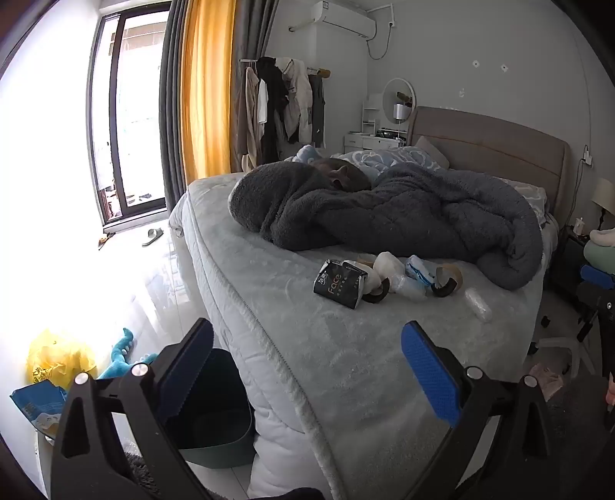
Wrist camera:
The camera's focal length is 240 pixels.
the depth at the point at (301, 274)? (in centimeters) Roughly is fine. approx. 42 cm
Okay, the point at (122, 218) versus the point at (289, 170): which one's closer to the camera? the point at (289, 170)
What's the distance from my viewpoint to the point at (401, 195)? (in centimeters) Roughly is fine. approx. 56 cm
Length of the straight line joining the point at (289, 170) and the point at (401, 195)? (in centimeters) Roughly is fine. approx. 29 cm
